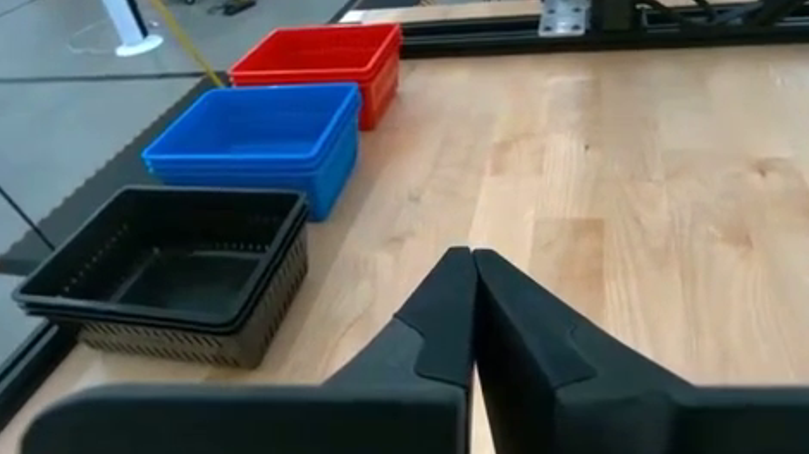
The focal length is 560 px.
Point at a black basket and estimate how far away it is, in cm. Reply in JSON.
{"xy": [169, 282], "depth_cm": 40.5}
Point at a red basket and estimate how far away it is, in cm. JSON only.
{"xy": [315, 55], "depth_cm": 62.9}
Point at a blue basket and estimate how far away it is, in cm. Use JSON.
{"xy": [307, 167], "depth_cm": 40.6}
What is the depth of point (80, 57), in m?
3.531
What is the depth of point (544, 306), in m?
0.079
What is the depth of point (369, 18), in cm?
81.9
